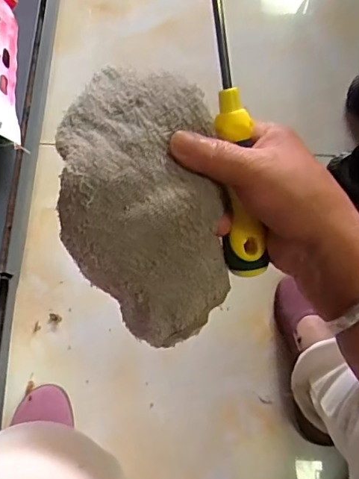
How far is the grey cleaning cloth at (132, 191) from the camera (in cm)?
30.4
